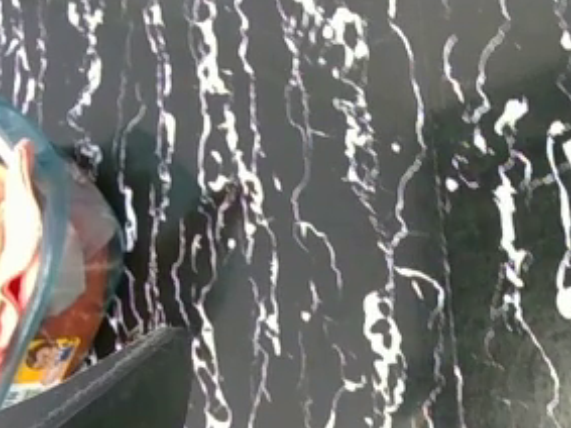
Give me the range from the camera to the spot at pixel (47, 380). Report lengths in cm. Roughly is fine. Maybe 66 cm.
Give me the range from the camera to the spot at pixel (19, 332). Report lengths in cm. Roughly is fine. Maybe 60 cm.
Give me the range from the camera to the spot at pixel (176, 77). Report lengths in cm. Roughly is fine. Maybe 65 cm.
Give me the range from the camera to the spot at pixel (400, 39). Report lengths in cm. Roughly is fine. Maybe 49 cm.
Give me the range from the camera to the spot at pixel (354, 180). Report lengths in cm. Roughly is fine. Maybe 51 cm.
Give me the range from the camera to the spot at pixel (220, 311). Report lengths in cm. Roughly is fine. Maybe 58 cm.
